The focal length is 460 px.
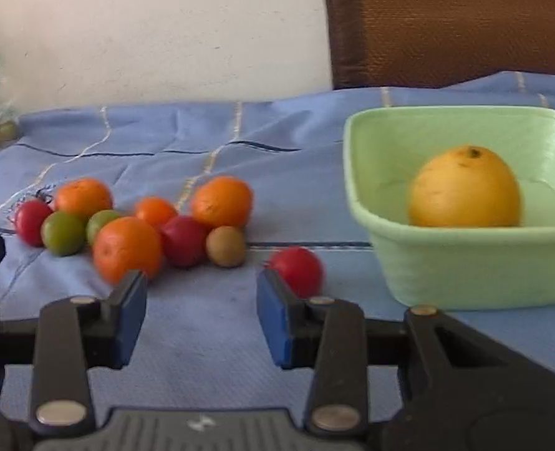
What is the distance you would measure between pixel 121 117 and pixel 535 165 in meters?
0.415

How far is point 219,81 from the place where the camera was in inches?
19.18

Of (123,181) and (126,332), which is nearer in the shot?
(126,332)

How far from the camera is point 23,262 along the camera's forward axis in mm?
262

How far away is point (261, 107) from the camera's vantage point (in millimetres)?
475

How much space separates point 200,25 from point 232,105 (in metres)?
0.094

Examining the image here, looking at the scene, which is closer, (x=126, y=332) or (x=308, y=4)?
(x=126, y=332)

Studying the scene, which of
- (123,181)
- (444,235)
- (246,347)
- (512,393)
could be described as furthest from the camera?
(123,181)

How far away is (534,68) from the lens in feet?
1.349

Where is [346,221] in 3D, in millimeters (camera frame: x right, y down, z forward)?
(43, -2, 288)

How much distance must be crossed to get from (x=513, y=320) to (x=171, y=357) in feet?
0.512

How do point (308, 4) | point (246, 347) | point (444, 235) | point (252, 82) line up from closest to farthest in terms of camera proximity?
point (444, 235) → point (246, 347) → point (308, 4) → point (252, 82)

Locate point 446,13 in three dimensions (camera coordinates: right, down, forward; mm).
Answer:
(171, -197, 398)

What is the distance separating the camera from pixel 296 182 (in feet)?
1.113

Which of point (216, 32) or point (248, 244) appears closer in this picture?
point (248, 244)

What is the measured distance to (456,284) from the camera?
0.191 meters

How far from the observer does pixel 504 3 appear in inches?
15.10

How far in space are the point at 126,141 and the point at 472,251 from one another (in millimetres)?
387

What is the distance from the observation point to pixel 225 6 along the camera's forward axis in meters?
0.442

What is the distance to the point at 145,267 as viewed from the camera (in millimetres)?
229

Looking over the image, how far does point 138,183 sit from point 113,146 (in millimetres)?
130

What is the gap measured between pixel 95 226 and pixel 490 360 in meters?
0.233

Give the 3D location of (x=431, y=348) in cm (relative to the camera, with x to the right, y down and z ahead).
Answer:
(2.8, 2.3, 8.0)
